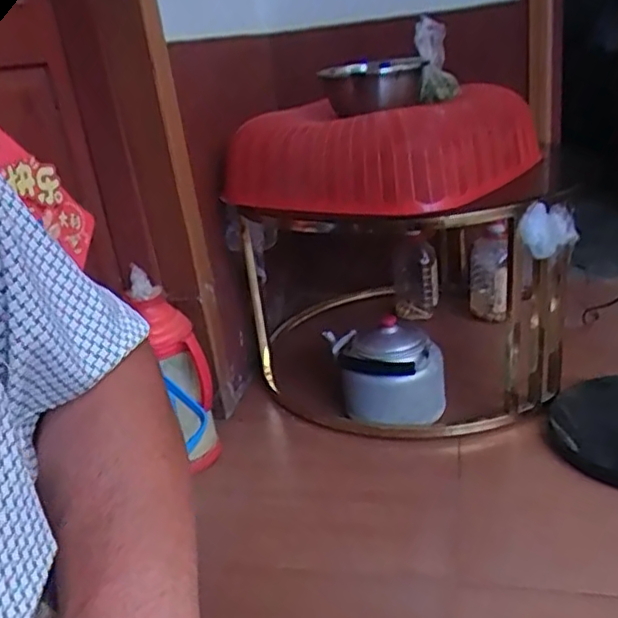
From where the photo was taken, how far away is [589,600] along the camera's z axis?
88.1 centimetres

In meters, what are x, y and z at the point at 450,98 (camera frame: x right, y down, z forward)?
(0.257, -0.383, 1.157)

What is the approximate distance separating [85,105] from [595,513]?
1.090 meters

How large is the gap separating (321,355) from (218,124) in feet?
2.128

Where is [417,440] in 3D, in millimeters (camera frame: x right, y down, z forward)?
(210, 254, 1230)

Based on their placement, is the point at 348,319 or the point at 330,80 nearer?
the point at 330,80

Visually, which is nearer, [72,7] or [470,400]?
[72,7]

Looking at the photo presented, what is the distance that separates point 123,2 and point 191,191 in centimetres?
33.4

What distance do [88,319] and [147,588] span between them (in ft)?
0.467

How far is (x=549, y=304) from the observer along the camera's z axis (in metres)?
1.385

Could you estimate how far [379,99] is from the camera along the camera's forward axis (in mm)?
1151

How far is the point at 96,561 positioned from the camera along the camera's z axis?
0.291 meters

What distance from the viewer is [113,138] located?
1134 mm

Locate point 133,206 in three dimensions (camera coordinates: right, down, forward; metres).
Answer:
(-0.325, -0.190, 1.180)

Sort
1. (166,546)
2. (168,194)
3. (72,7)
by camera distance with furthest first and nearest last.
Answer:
(168,194) → (72,7) → (166,546)

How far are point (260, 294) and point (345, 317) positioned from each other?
37.9 centimetres

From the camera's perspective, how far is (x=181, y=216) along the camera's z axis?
3.931 feet

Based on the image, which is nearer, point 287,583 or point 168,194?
point 287,583

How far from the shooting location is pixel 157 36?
1063 mm

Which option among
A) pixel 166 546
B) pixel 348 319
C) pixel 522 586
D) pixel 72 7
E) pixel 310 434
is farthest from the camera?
pixel 348 319

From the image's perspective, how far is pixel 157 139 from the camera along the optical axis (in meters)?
1.134

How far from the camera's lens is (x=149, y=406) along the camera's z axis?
1.180 ft

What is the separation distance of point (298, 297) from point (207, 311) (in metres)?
0.691
